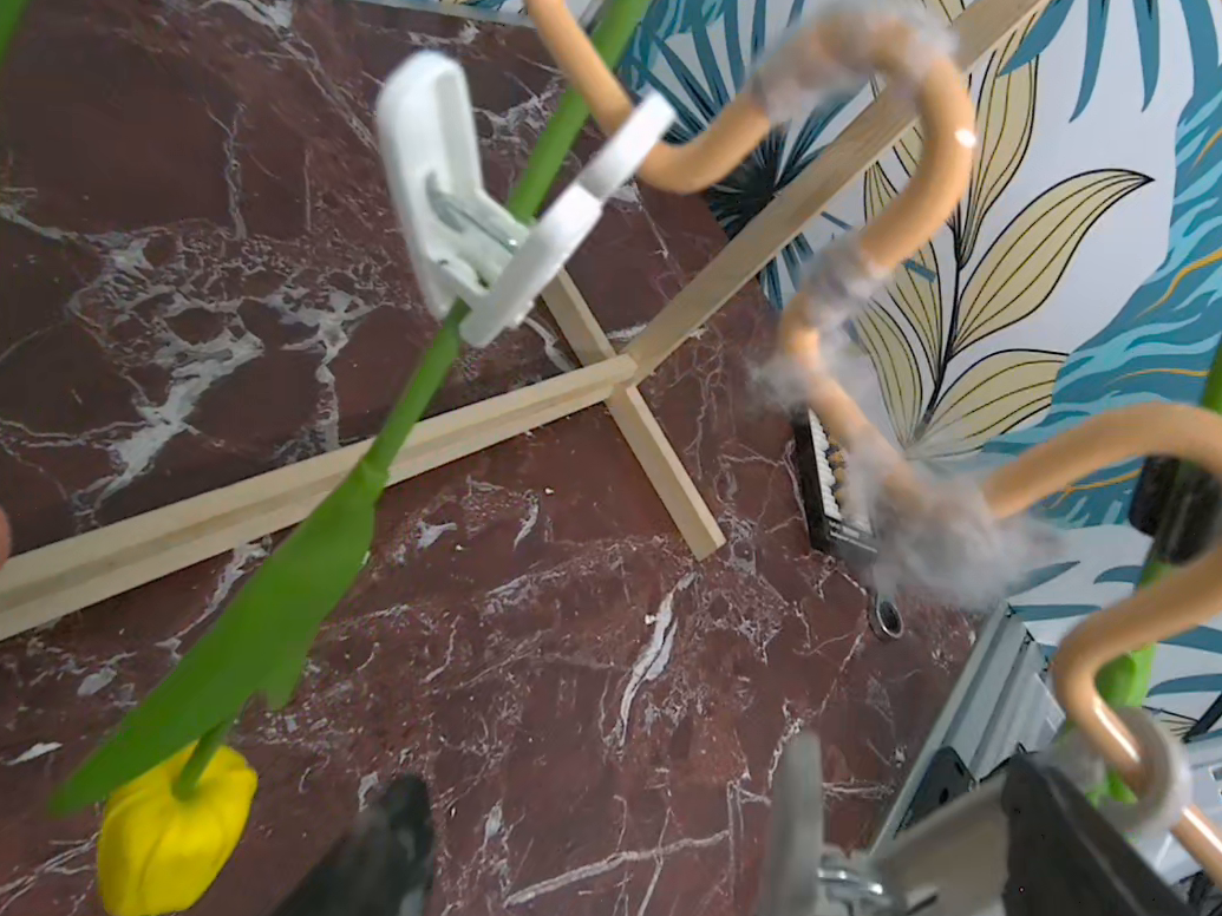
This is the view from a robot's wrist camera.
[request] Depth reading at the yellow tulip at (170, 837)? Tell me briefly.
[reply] Depth: 20.3 centimetres.
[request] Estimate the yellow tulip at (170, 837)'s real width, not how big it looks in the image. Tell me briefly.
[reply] I'd say 3.3 centimetres.
